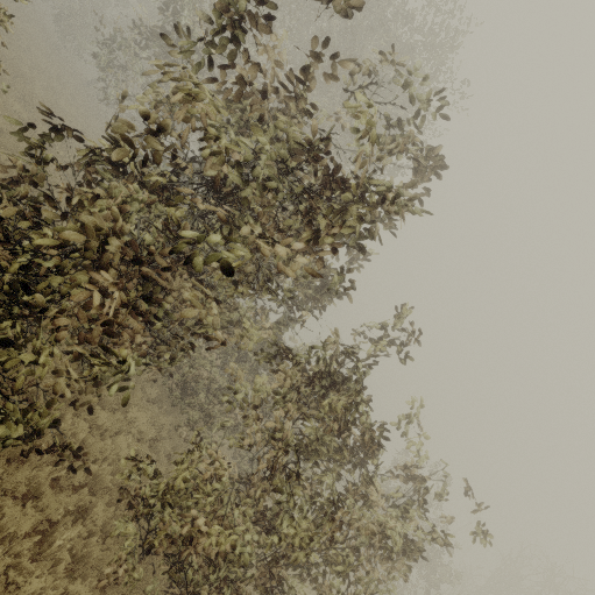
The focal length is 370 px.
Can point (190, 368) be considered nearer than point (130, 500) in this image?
No

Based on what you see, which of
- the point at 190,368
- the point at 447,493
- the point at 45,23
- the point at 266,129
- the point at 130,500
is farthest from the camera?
the point at 45,23

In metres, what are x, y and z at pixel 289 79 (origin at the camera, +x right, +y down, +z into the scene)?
(-0.09, -2.42, 4.23)

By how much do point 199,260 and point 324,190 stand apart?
80.4 inches

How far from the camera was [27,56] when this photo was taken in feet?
67.1

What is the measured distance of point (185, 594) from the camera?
16.0ft

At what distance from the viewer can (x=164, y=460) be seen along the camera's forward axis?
9583 millimetres

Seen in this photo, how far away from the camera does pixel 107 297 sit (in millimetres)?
3732

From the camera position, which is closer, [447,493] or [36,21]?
[447,493]

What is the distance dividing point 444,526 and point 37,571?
19.6m

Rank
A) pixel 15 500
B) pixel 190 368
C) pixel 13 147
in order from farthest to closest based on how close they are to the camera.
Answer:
1. pixel 13 147
2. pixel 190 368
3. pixel 15 500

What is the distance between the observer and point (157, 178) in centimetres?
488

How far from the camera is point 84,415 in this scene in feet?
24.0

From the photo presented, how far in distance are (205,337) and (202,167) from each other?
2.81m

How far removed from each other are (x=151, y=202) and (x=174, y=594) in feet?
18.7

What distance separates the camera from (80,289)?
4.60 m

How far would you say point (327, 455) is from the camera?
6.13m

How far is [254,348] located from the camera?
11342mm

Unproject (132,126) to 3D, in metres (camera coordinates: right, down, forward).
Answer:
(-1.29, -1.33, 2.96)

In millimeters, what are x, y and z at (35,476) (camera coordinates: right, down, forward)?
(-4081, 2798, 5767)

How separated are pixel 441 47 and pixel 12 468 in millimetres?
18416

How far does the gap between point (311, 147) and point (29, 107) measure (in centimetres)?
1681

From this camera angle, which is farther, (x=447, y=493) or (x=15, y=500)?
(x=447, y=493)
